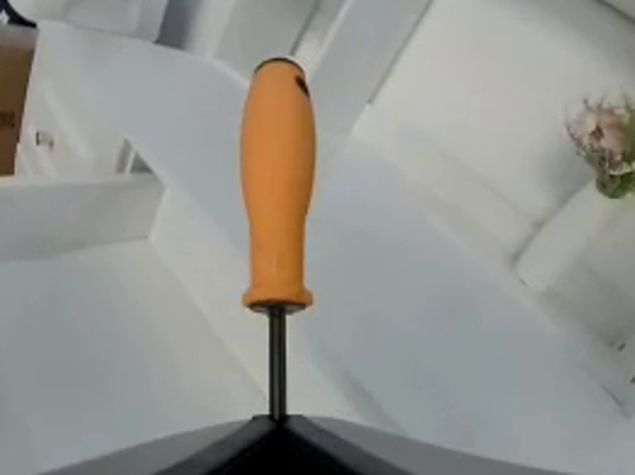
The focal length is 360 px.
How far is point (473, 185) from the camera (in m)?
0.65
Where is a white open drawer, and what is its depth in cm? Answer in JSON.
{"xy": [15, 359], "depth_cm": 23.7}
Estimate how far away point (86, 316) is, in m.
0.30
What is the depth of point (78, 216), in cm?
32.0
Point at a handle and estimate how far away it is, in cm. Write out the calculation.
Pixel: (275, 190)
Edge pixels: (241, 185), (311, 185)
Apparent size = 311 - 241 = 70 px
Physical size ≈ 2.3 cm
Depth = focal length × physical size / apparent size = 360 × 2.3 / 70 = 11.8 cm
